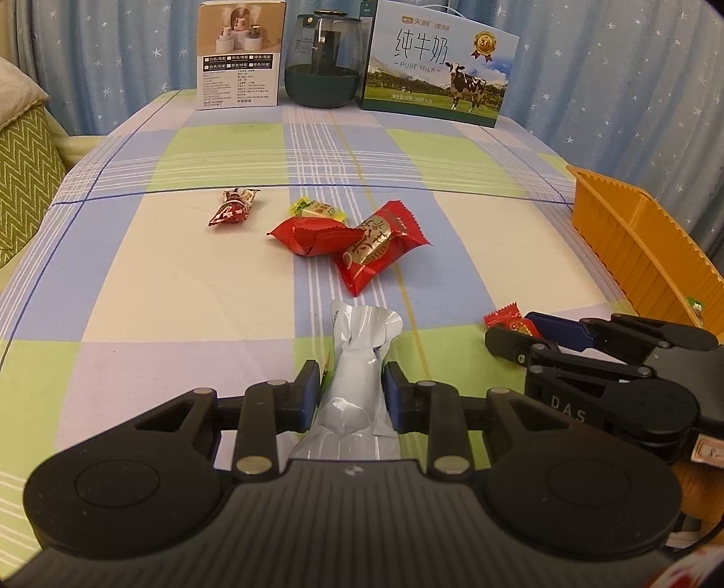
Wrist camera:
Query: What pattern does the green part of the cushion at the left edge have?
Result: A zigzag pattern
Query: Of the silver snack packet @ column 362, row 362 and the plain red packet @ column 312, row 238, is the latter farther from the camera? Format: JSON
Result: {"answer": true}
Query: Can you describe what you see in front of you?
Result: A black gripper is around a silver packet on a checked tablecloth, with several small colourful packets, another black robotic gripper on the right, an orange-yellow box and a milk box further back.
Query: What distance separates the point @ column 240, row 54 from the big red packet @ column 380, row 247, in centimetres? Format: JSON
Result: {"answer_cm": 42.6}
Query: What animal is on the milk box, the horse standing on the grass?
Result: The animal pictured on the milk box is a cow, not a horse.
